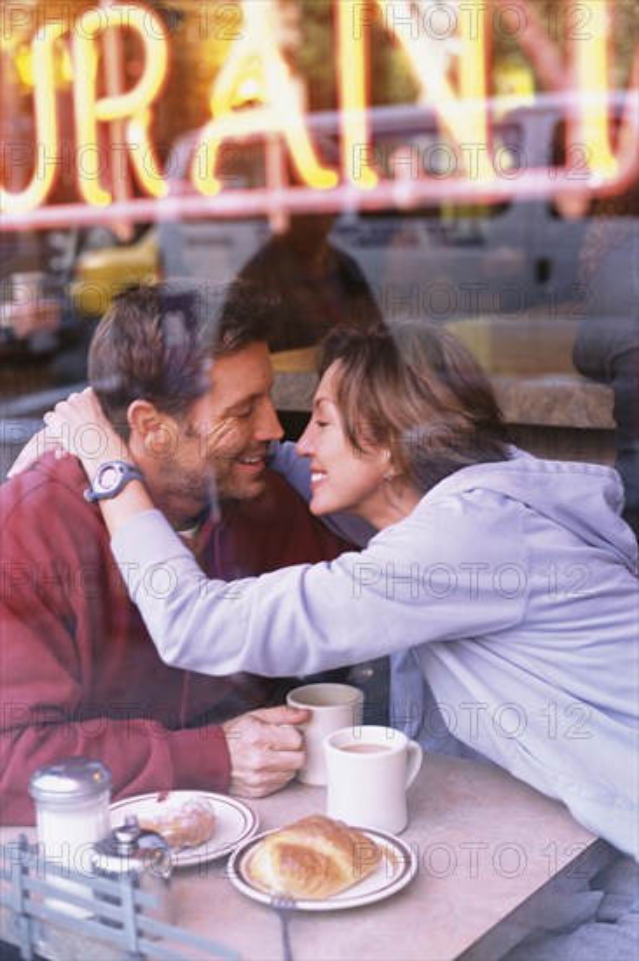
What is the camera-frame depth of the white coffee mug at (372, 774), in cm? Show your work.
Edges: (375, 726), (375, 831)
True span across the line of sight: about 10.3 cm
Apparent span = 831 - 726 = 105 px
Focal length: about 2770 px
Depth = focal length * true span / apparent span = 2770 * 10.3 / 105 = 271.7 cm
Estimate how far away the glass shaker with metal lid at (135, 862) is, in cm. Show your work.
Edges: (92, 852), (172, 913)
True span across the line of sight: about 9.5 cm
Apparent span = sqrt((172 - 92)^2 + (913 - 852)^2) = 101 px
Depth = focal length * true span / apparent span = 2770 * 9.5 / 101 = 260.5 cm
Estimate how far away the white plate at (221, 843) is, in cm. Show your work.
Edges: (111, 827), (259, 817)
True span across the line of sight: about 14.5 cm
Apparent span = sqrt((259 - 111)^2 + (827 - 817)^2) = 148 px
Depth = focal length * true span / apparent span = 2770 * 14.5 / 148 = 271.4 cm
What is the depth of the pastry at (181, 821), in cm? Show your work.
Edges: (137, 823), (216, 824)
True span across the line of sight: about 7.7 cm
Apparent span = sqrt((216 - 137)^2 + (824 - 823)^2) = 79 px
Depth = focal length * true span / apparent span = 2770 * 7.7 / 79 = 270.0 cm
